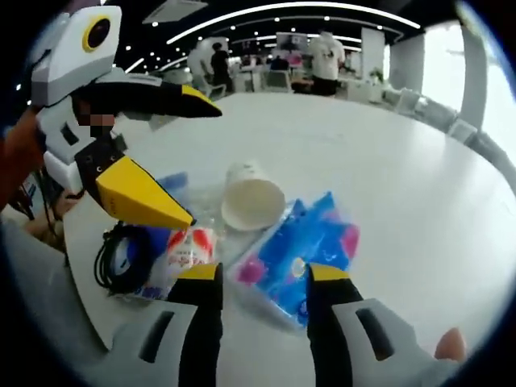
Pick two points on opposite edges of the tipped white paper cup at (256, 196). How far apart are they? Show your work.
Real span ≈ 6.6 cm
Endpoints: (223, 196), (284, 196)
Apparent span = 284 - 223 = 61 px
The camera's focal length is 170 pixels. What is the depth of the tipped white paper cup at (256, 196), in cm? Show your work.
Distance from the camera = focal length * real span / apparent span = 170 * 6.6 / 61 = 18.4 cm
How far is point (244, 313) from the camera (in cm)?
13.3
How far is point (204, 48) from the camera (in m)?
2.437
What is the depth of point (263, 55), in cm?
285.6
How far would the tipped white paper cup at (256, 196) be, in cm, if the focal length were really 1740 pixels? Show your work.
Distance from the camera = focal length * real span / apparent span = 1740 * 6.6 / 61 = 188.3 cm
